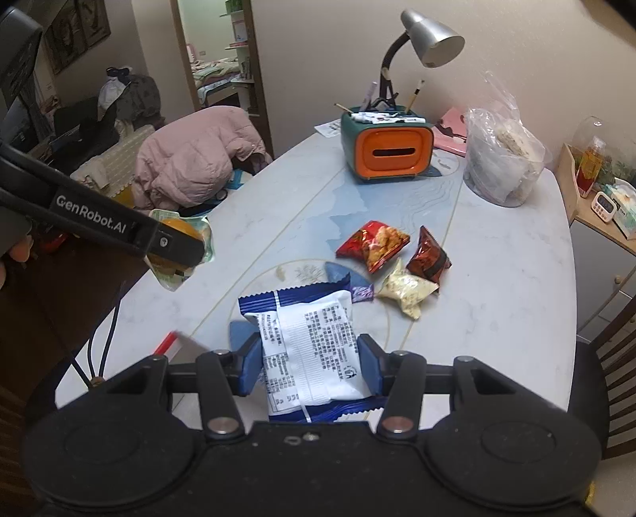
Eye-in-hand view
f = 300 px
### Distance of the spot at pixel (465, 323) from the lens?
41.7 centimeters.

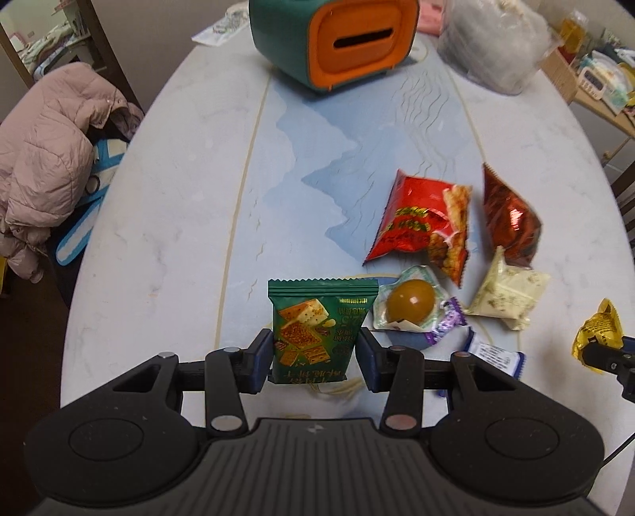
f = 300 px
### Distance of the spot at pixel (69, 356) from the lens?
23.3 centimeters.

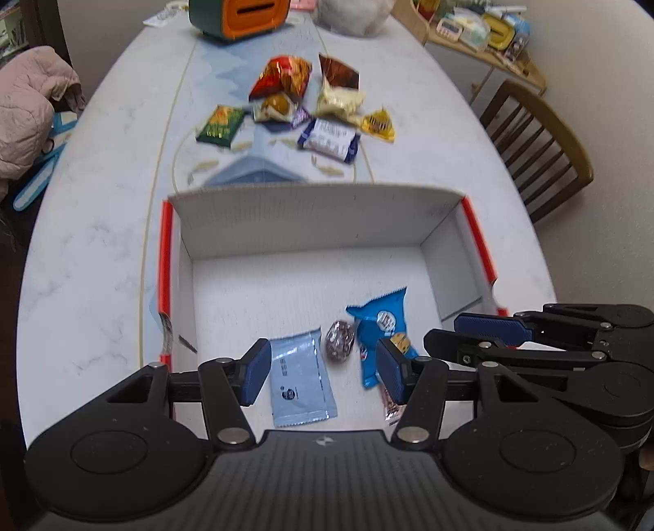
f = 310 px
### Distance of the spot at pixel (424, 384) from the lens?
8.4 centimeters.

